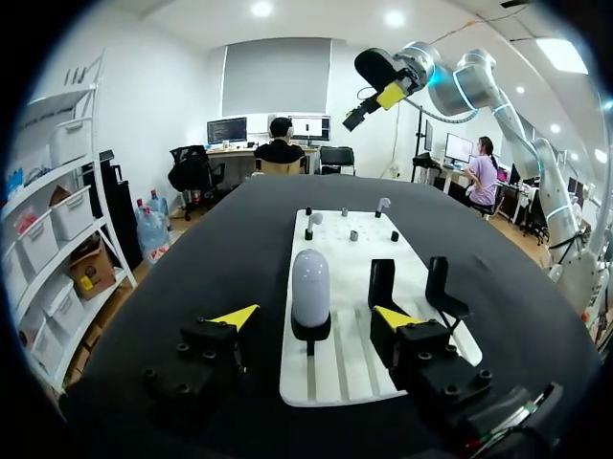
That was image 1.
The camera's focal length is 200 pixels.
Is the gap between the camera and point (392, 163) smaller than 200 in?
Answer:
yep
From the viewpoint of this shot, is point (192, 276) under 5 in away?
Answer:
nope
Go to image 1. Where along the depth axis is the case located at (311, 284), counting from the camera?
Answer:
around 4.6 in
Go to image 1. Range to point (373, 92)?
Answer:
around 89.6 in
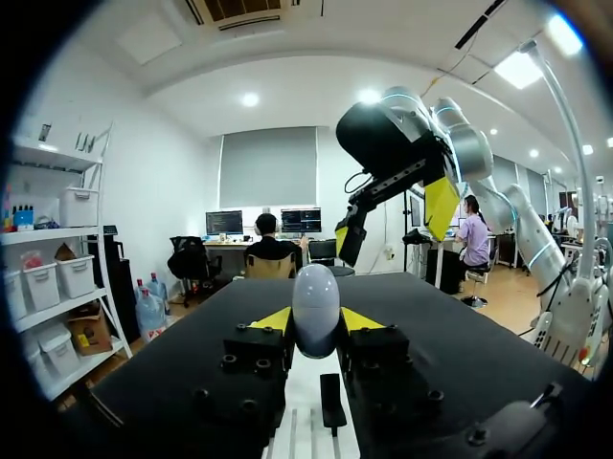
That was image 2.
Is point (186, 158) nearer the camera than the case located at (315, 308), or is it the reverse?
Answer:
the case located at (315, 308)
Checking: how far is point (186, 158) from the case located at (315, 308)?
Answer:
around 123.1 in
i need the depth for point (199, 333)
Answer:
around 12.4 in
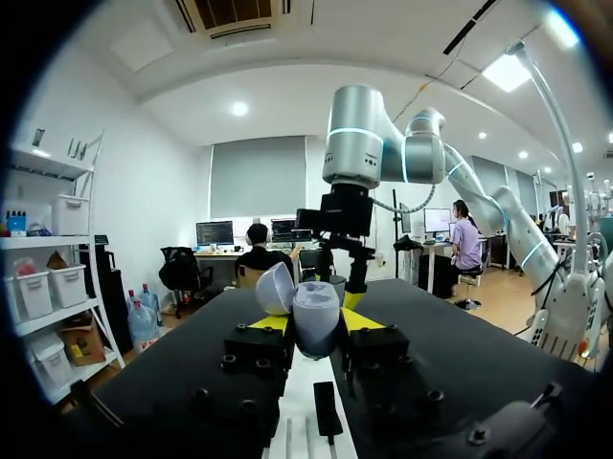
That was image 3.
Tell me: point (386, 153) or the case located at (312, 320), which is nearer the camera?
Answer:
the case located at (312, 320)
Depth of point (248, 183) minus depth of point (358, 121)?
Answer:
around 103.9 in
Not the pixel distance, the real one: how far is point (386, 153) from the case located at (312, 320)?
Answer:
around 12.4 in
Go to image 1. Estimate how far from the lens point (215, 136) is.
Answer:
around 90.3 in
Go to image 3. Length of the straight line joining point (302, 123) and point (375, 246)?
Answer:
around 83.7 in
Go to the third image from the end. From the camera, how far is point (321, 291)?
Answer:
around 4.7 in
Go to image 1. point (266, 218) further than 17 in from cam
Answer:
nope
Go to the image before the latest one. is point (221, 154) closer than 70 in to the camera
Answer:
nope
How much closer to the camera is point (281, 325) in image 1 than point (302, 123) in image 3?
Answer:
94.2 in
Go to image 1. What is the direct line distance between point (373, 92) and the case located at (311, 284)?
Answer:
around 121.4 in
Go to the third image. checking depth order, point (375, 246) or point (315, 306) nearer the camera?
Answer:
point (315, 306)
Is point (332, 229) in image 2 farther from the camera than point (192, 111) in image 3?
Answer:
yep
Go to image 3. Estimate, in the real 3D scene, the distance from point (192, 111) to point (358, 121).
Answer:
around 99.0 in
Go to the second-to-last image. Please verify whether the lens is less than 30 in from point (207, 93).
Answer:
nope
